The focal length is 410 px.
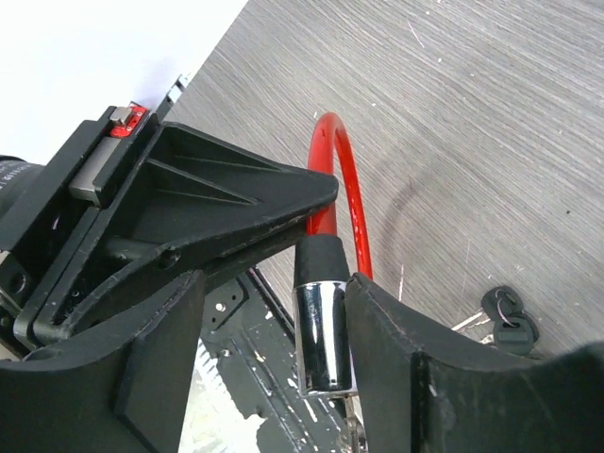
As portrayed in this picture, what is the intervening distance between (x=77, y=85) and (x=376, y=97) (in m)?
0.452

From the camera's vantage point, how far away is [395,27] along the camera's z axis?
0.430 metres

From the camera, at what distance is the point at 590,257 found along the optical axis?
31.2 cm

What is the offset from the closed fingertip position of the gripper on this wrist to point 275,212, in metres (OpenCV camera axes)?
(0.000, -0.025, 0.014)

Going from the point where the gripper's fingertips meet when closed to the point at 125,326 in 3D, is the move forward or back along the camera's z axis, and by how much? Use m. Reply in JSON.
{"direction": "back", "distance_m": 0.059}

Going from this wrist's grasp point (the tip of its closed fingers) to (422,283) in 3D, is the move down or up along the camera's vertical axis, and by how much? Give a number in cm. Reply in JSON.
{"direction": "down", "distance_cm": 3.1}

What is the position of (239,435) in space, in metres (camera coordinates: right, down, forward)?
(-0.069, 0.230, 0.440)

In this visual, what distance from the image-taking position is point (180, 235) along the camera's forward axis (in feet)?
0.496

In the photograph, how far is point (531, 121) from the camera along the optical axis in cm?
34.8

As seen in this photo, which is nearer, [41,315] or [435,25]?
[41,315]

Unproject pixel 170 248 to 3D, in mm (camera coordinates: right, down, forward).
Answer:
(-45, 8, 136)

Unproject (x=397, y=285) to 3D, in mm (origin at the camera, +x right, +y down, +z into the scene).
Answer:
(88, 55, 383)

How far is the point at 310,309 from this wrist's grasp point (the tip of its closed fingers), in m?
0.017

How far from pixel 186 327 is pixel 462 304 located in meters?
0.291

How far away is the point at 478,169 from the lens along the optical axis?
0.363 meters

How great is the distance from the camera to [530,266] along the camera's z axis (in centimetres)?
33.0

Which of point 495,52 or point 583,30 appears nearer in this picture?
point 583,30

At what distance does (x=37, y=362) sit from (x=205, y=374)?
1.479ft

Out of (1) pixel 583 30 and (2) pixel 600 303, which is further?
(1) pixel 583 30

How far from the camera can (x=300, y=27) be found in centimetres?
49.9

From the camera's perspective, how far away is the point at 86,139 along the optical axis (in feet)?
0.478

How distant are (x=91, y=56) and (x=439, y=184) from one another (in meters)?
0.518

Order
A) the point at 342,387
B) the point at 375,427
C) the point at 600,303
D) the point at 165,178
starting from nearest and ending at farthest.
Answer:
the point at 375,427 → the point at 342,387 → the point at 165,178 → the point at 600,303

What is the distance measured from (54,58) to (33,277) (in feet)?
1.849

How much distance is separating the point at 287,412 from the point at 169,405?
350 mm

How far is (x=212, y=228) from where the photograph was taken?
14.8cm

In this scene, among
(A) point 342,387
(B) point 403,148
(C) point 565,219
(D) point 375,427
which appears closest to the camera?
(D) point 375,427
